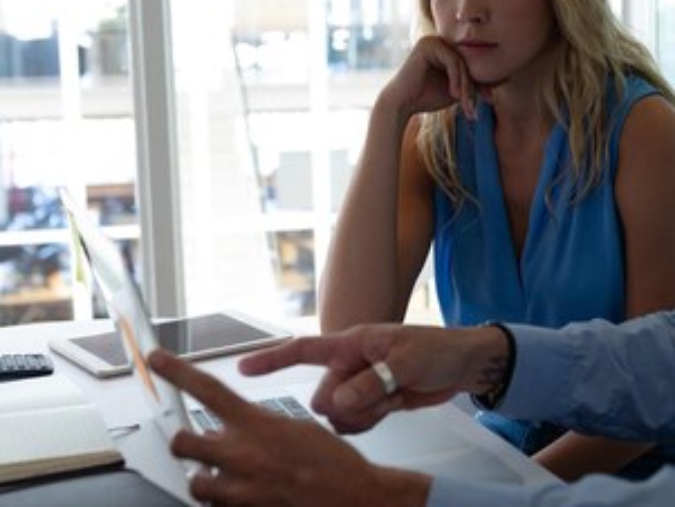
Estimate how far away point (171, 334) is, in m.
1.667
